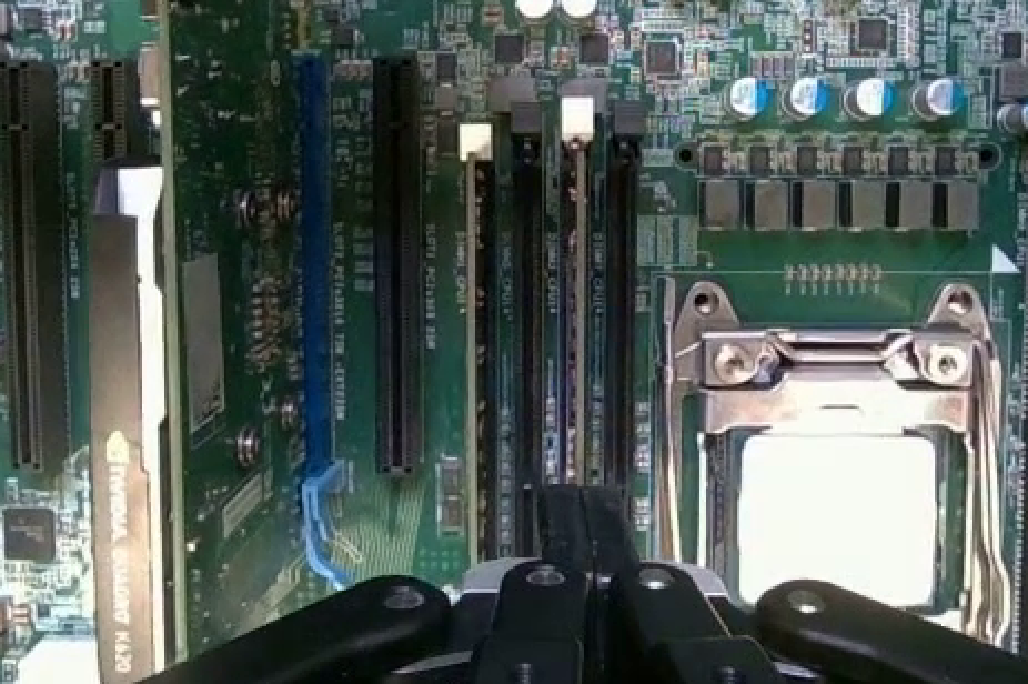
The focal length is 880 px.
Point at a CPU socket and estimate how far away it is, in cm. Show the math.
Pixel: (833, 460)
Opposite edges: (658, 461), (997, 464)
Span in pixels = √((997 − 658)² + (464 − 461)²) = 339 px
Real span ≈ 7.5 cm
Depth = focal length × real span / span in pixels = 880 × 7.5 / 339 = 19.5 cm
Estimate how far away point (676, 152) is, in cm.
19.2
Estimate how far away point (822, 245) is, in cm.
19.2
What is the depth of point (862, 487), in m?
0.189
